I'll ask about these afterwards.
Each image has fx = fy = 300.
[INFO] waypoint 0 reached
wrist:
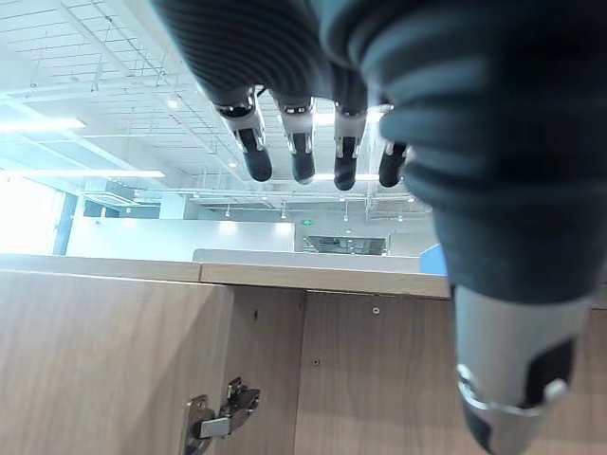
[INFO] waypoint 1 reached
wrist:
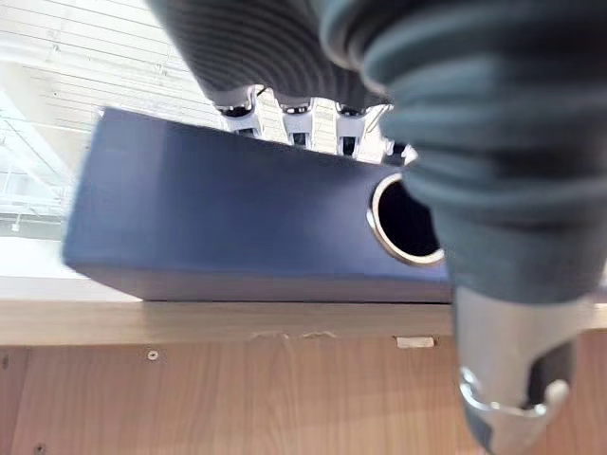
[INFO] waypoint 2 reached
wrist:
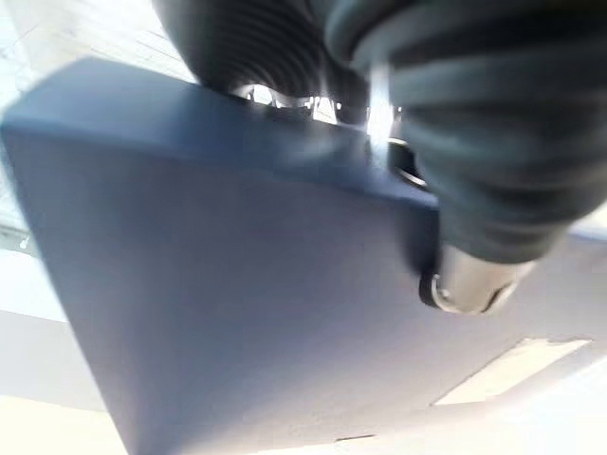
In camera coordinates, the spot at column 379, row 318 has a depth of 11.7 cm.
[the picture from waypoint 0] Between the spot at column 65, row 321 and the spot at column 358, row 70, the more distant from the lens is the spot at column 65, row 321.
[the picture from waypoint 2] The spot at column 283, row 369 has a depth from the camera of 14.0 cm.
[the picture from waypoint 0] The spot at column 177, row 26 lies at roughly 7.3 cm from the camera.
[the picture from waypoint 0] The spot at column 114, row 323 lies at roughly 20.6 cm from the camera.
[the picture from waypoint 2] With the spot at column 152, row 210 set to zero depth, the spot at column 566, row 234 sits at 2.1 cm.
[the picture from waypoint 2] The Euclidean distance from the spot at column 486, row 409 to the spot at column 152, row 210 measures 26.9 cm.
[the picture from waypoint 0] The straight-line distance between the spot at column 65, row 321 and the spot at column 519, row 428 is 26.2 cm.
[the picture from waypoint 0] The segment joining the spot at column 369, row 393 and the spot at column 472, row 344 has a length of 43.6 cm.
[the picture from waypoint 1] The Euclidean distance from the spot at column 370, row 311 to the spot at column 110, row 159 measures 11.4 cm.
